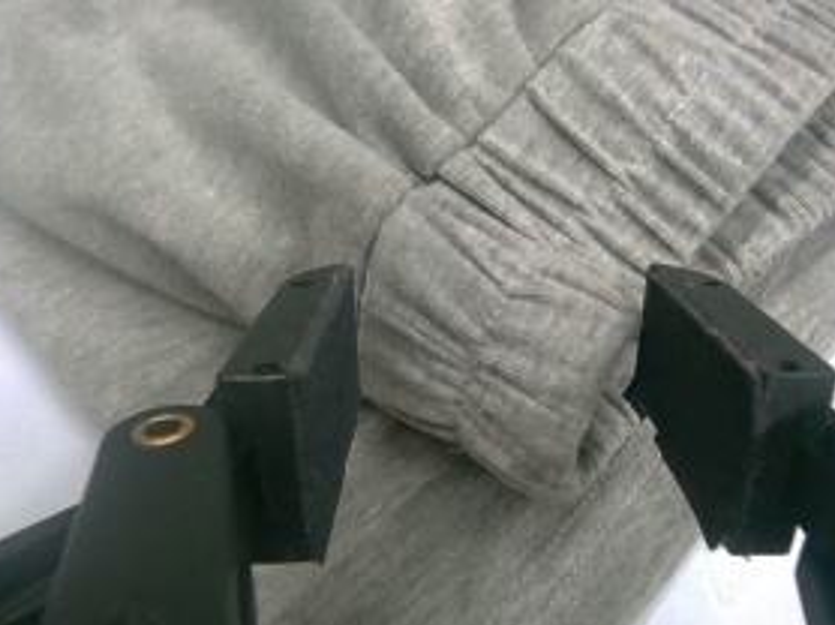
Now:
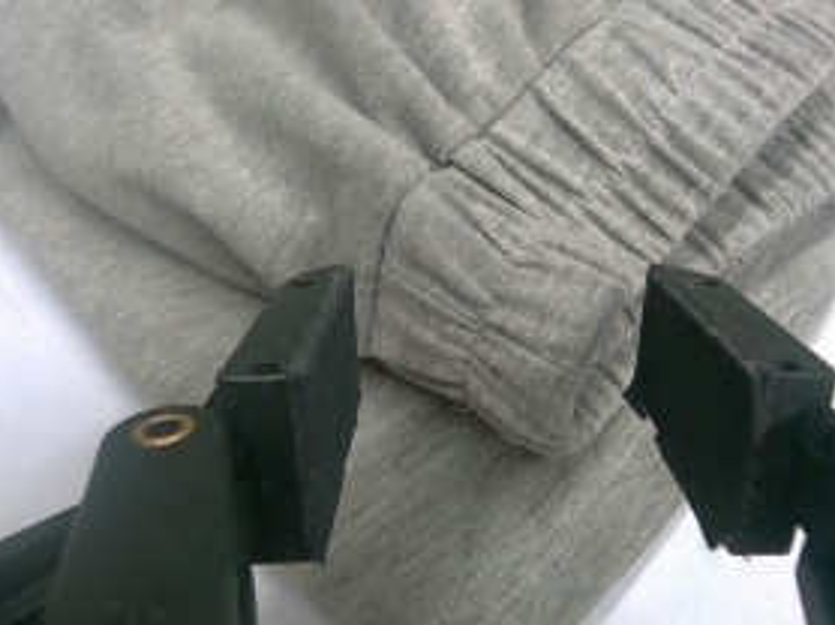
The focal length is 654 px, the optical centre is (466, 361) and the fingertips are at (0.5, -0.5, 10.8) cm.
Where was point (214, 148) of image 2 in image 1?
[175, 166]
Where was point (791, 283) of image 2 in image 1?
[810, 294]
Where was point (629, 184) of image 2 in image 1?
[634, 196]
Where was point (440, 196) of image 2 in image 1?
[424, 218]
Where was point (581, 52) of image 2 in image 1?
[579, 49]
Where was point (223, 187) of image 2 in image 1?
[186, 211]
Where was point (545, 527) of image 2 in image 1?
[548, 574]
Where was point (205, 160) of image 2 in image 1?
[166, 180]
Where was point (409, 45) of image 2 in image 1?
[388, 45]
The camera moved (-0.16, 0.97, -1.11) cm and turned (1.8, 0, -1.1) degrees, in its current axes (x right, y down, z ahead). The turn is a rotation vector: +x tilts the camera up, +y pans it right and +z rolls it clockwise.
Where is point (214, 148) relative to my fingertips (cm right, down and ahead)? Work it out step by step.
Match in image 1: (175, 166)
Lens distortion: small
Without the rotation = (175, 166) rotated by (-1.8, 0, 1.1) degrees = (181, 183)
Parallax in y = 183 - 148 = 35 px
Pixels from centre = 183 - 361 = -178 px
Depth = (focal length · move down - pixels from centre · move ahead) / parallax = (654 · 0.97 - (-178) · (-1.11)) / 35 = (634.38 - 197.58) / 35 = 436.8 / 35 = 12.5 cm
Right of the camera = (x - centre x) · depth / focal length = (214 - 466) · 12.5 / 654 = -4.8 cm
Down from the camera = (y - centre y) · depth / focal length = (148 - 361) · 12.5 / 654 = -4.1 cm
Offset = (right, down, depth) - fingertips = (-4.8, -4.1, 12.5) - (0.5, -0.5, 10.8) = (-5.3, -3.6, 1.7) cm
Between the fingers? no
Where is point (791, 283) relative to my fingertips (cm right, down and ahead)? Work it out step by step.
Match in image 1: (810, 294)
Lens distortion: small
Without the rotation = (810, 294) rotated by (-1.8, 0, 1.1) degrees = (810, 321)
Parallax in y = 321 - 283 = 38 px
Pixels from centre = 321 - 361 = -40 px
Depth = (focal length · move down - pixels from centre · move ahead) / parallax = (654 · 0.97 - (-40) · (-1.11)) / 38 = (634.38 - 44.4) / 38 = 589.98 / 38 = 15.5 cm
Right of the camera = (x - centre x) · depth / focal length = (791 - 466) · 15.5 / 654 = 7.7 cm
Down from the camera = (y - centre y) · depth / focal length = (283 - 361) · 15.5 / 654 = -1.8 cm
Offset = (right, down, depth) - fingertips = (7.7, -1.8, 15.5) - (0.5, -0.5, 10.8) = (7.2, -1.3, 4.7) cm
Between the fingers? no
